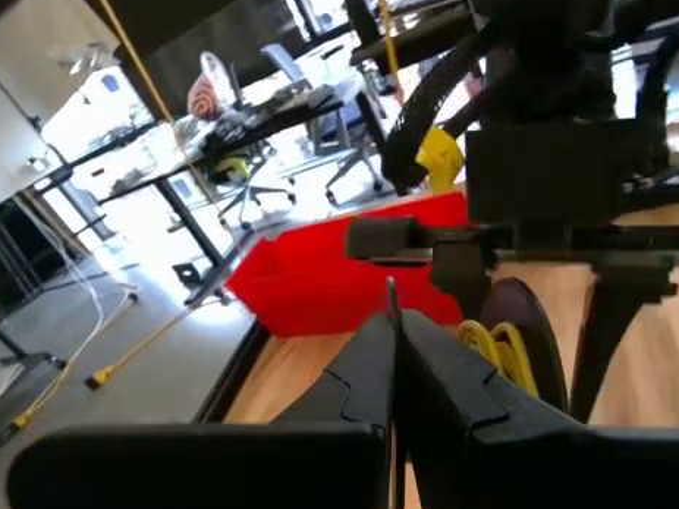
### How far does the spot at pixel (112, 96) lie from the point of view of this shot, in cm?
About 359.2cm.

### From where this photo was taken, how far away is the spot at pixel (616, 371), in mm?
About 372mm.

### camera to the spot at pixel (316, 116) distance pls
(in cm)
About 199.9cm.

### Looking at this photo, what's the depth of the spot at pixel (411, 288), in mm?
About 482mm.

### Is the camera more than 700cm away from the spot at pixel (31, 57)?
No.

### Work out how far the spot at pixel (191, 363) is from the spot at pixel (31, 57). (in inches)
About 114.6in.

